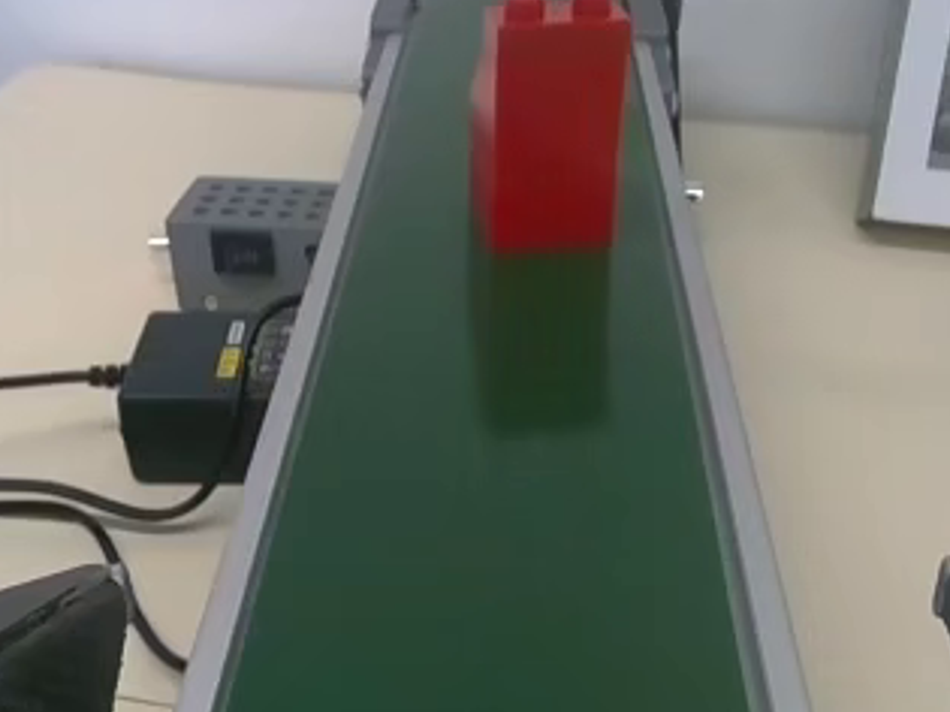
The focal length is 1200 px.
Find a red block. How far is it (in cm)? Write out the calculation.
Pixel: (547, 89)
Endpoints: (550, 4), (550, 248)
Size in pixels = 248 − 4 = 244 px
Real size ≈ 6.0 cm
Distance = focal length × real size / size in pixels = 1200 × 6.0 / 244 = 29.5 cm
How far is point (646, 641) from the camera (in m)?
0.20
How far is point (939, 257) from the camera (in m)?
0.47
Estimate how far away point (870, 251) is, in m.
0.48
